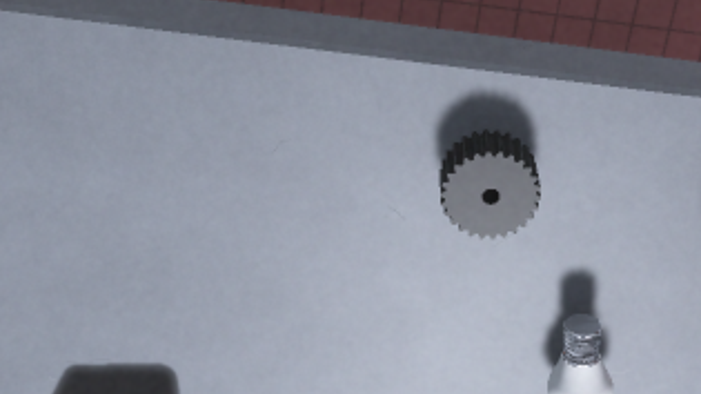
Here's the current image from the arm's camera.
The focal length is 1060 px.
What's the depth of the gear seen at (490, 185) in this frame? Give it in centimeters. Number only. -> 35.0
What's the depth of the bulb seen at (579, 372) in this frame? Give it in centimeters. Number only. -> 38.3
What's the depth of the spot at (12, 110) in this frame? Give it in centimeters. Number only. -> 36.5
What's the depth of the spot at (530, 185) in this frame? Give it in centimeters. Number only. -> 34.9
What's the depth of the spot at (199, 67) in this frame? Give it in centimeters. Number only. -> 35.3
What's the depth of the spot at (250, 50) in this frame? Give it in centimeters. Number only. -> 34.8
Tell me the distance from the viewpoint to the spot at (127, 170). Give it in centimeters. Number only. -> 37.4
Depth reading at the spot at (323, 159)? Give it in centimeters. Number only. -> 36.7
